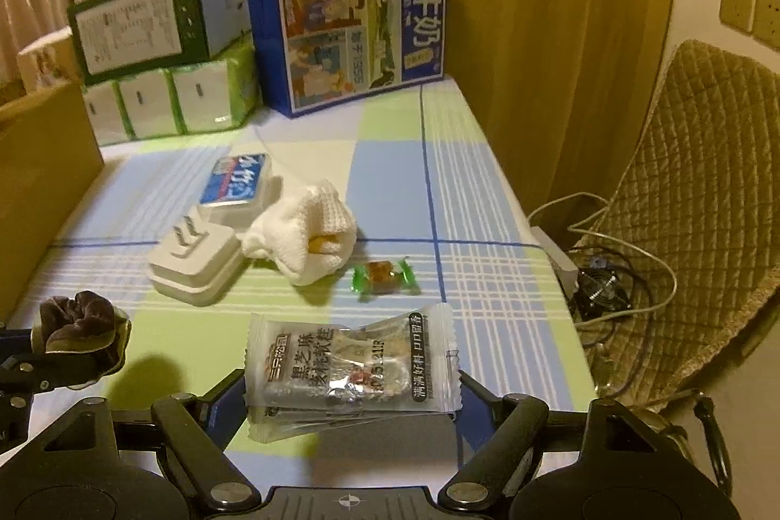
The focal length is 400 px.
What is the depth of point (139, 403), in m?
0.216
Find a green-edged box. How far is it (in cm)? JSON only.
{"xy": [181, 15], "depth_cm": 36.5}
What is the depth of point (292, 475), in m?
0.187
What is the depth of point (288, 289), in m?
0.281
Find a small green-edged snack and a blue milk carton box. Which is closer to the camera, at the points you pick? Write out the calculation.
Small green-edged snack: pixel (381, 275), depth: about 26.8 cm
Blue milk carton box: pixel (348, 20), depth: about 43.6 cm
Depths: 26.8 < 43.6
Answer: small green-edged snack
